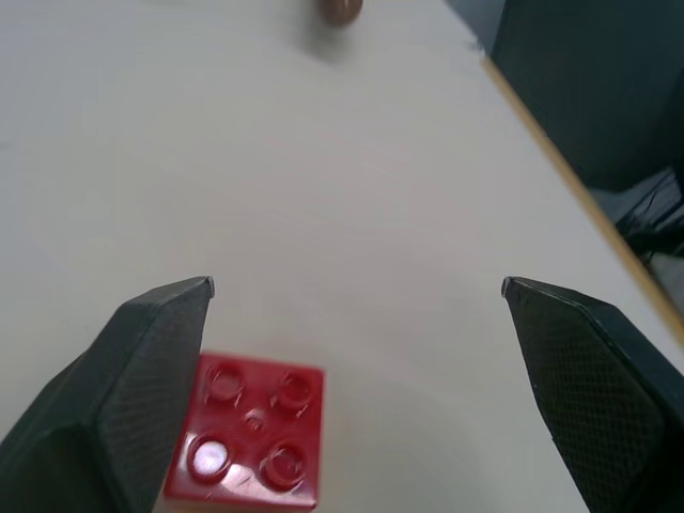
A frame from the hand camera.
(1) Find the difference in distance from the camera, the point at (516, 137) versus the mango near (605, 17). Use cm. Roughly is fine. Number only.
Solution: not in the image
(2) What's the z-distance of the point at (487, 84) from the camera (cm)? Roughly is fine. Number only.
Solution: 32
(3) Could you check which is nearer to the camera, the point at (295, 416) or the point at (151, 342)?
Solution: point at (151, 342)
